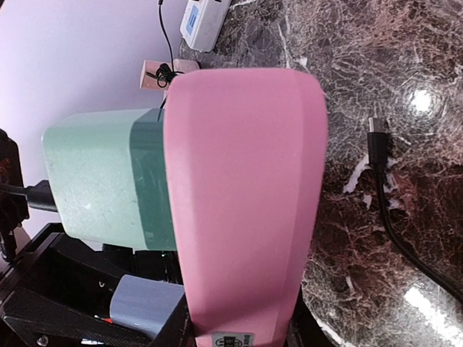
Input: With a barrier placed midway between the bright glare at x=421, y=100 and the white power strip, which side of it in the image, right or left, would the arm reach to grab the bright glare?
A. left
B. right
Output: B
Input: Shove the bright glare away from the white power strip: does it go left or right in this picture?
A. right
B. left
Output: A
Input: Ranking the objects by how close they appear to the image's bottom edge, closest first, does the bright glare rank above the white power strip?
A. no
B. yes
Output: B
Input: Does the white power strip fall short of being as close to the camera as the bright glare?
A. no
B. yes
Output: B
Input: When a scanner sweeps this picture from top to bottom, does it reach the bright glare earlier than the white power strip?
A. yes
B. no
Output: B
